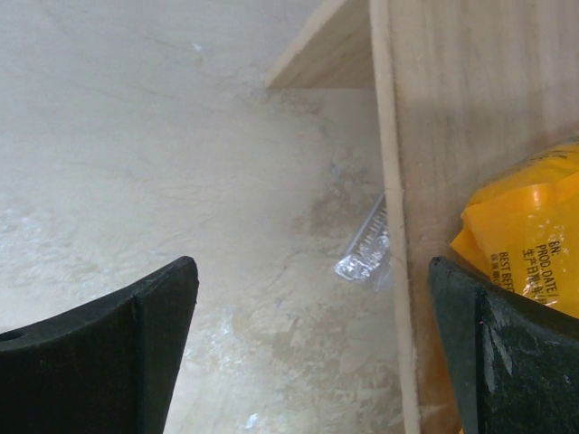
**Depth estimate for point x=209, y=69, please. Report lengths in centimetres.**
That's 36.0 centimetres.

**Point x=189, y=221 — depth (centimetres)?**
Roughly 35.9 centimetres.

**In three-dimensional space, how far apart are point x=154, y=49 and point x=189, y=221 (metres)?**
My estimate is 0.151 metres.

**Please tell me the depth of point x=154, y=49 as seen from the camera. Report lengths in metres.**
Approximately 0.346 metres.

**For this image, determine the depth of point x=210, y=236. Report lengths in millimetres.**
365 millimetres, roughly.

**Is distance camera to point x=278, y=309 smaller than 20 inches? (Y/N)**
Y

